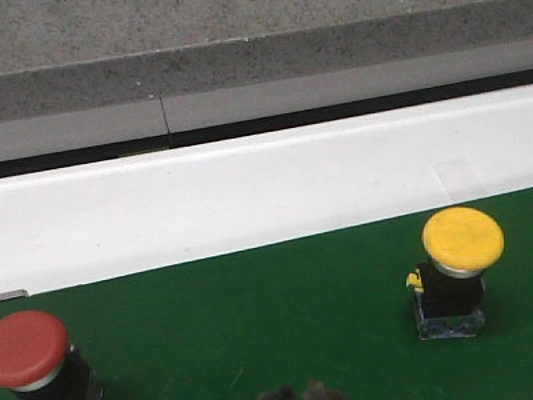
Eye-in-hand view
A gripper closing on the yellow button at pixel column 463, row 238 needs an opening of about 4 centimeters.
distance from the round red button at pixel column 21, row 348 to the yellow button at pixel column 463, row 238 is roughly 21 centimeters
